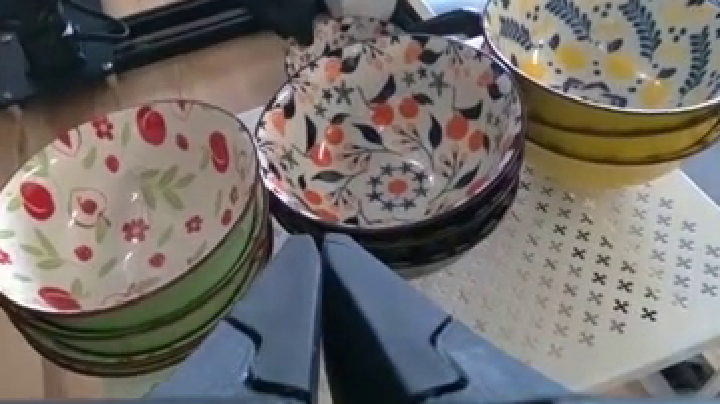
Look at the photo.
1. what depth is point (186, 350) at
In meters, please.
0.251 m
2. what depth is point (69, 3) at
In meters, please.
0.688 m
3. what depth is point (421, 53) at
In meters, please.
0.328 m
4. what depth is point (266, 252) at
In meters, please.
0.276 m
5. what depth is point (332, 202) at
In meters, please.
0.326 m
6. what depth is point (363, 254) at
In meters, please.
0.098 m
